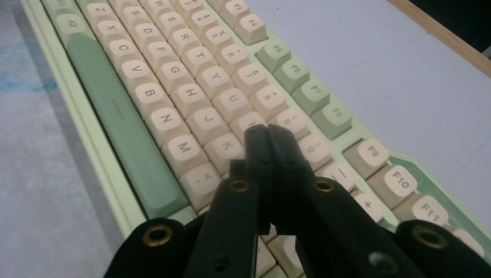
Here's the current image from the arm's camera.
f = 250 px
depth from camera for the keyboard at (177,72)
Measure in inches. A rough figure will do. 6 in
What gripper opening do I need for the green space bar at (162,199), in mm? 17 mm
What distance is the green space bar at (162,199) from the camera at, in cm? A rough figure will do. 11 cm
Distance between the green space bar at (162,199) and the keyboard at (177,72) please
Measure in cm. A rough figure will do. 7 cm
